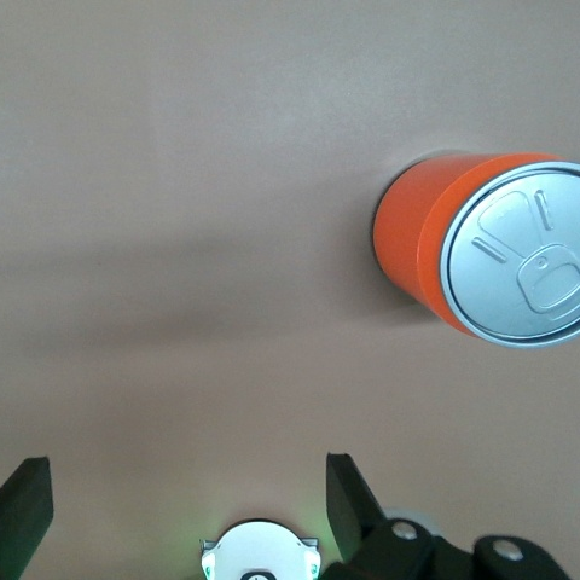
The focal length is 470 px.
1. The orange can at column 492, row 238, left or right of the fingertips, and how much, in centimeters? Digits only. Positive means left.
-24.6
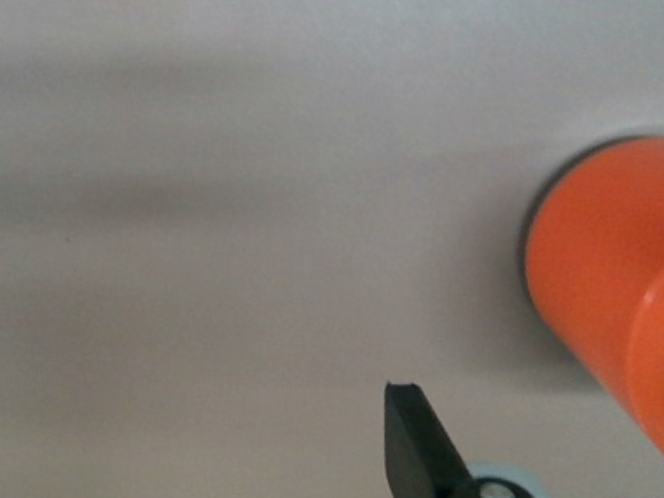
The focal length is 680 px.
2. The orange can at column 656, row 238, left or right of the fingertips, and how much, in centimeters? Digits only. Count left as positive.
-25.1
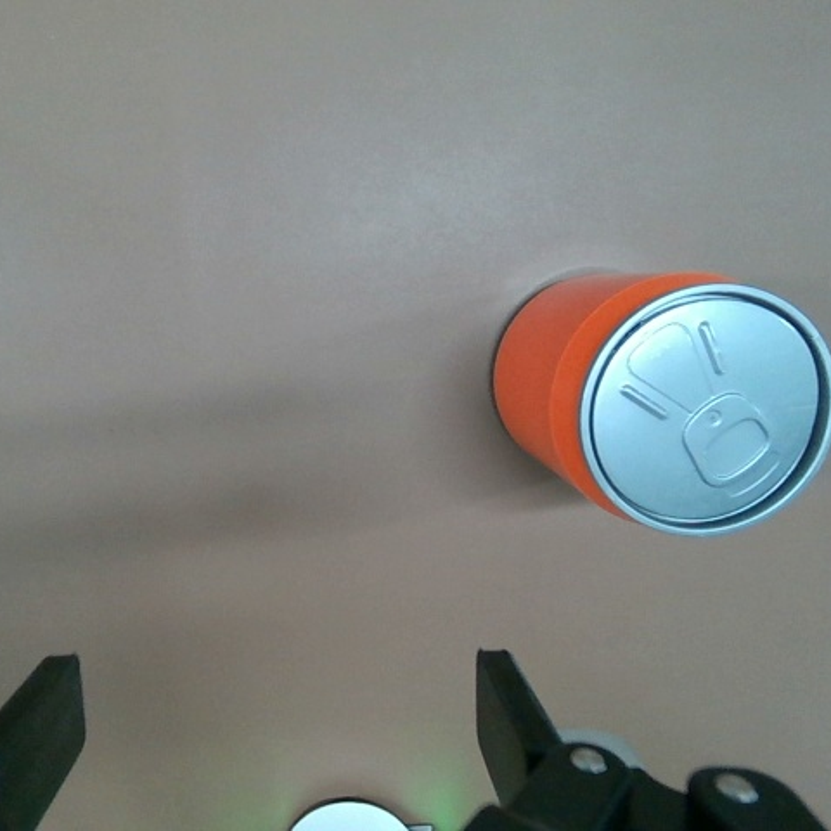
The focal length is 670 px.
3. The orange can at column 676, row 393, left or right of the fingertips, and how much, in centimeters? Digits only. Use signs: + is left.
-23.5
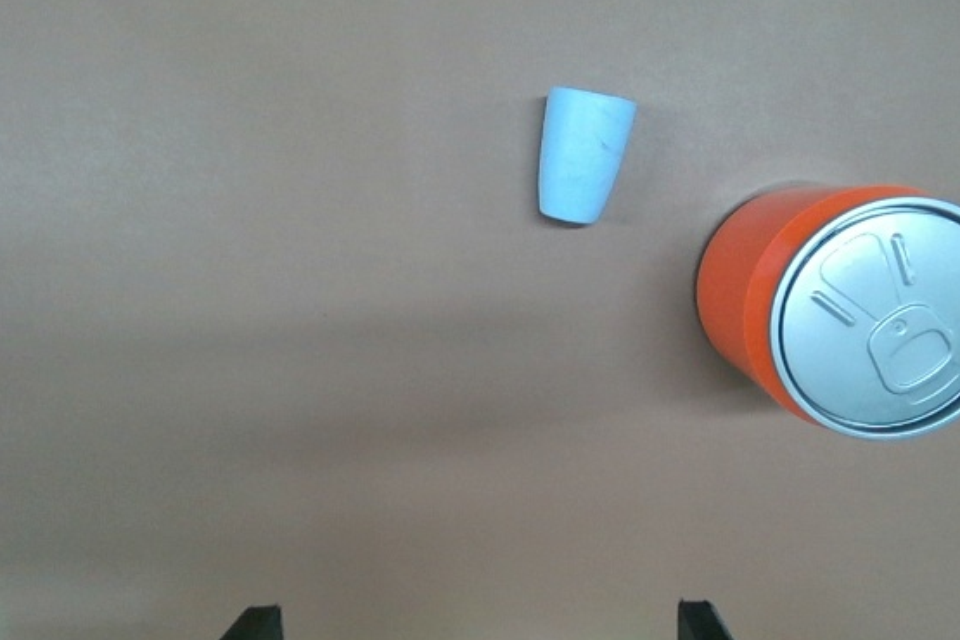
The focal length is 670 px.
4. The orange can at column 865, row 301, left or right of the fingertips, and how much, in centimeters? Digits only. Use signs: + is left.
-23.6
